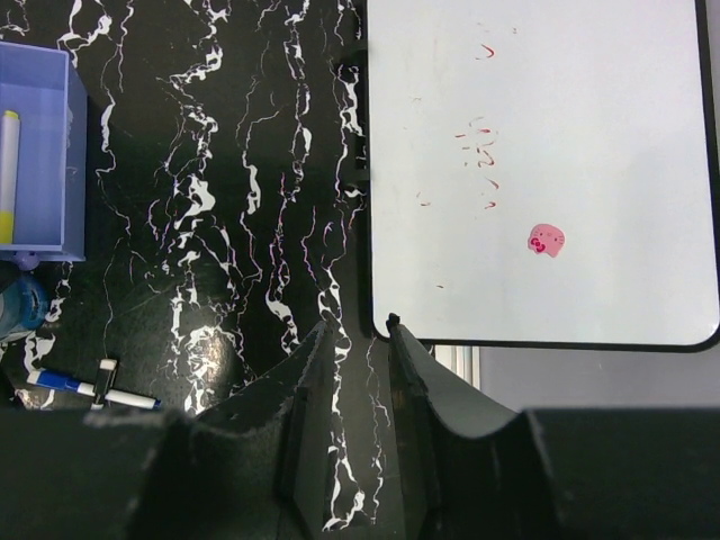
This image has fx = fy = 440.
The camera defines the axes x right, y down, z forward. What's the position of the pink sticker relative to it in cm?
[15.1, -2.8, 36.4]
